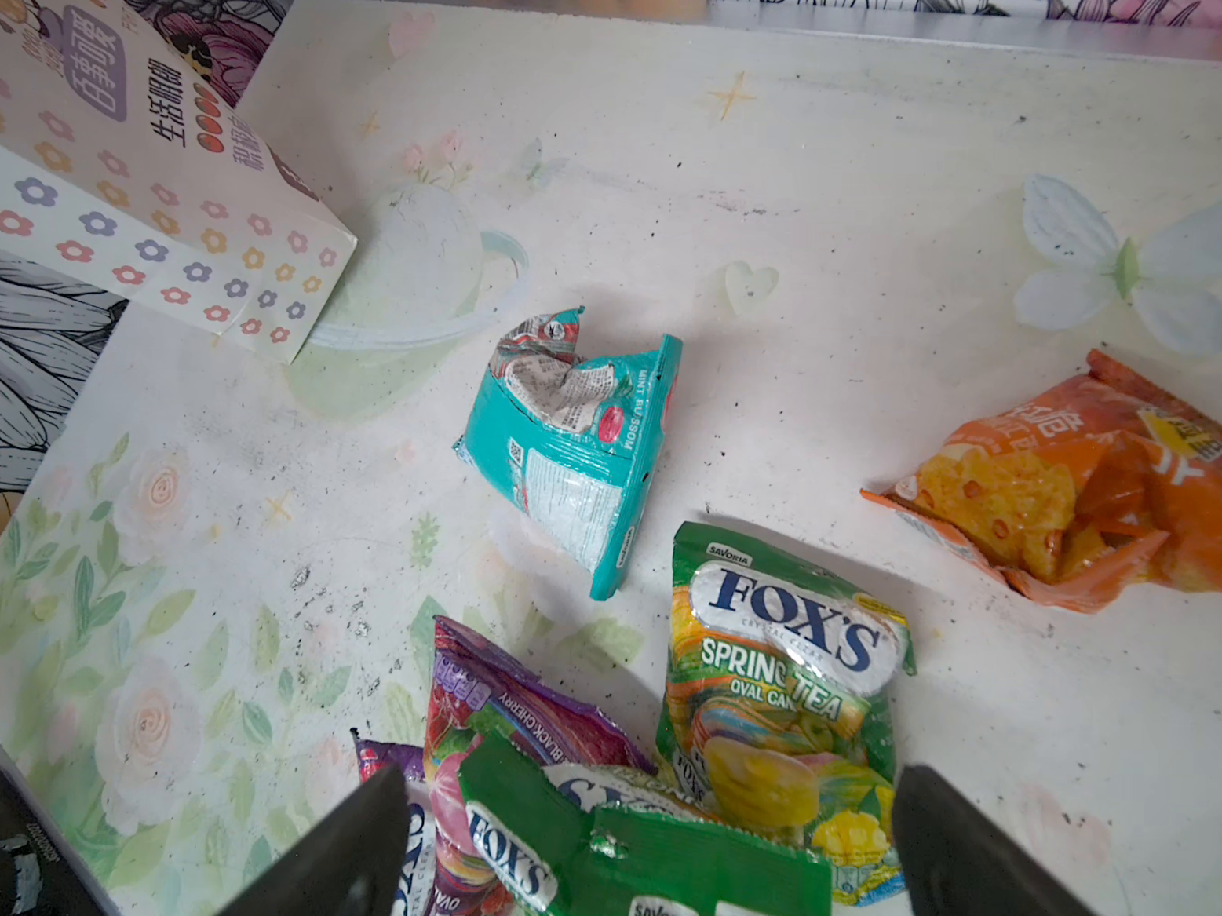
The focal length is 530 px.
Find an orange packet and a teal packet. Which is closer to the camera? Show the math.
Orange packet: at (1176, 512), depth ≈ 17.5 cm
Teal packet: at (559, 439), depth ≈ 26.7 cm
Compare the depths: 17.5 < 26.7
Answer: orange packet
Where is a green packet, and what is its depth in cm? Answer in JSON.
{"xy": [611, 871], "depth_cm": 17.0}
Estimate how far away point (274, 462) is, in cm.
41.2
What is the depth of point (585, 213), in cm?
37.2
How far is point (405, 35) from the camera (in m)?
0.480
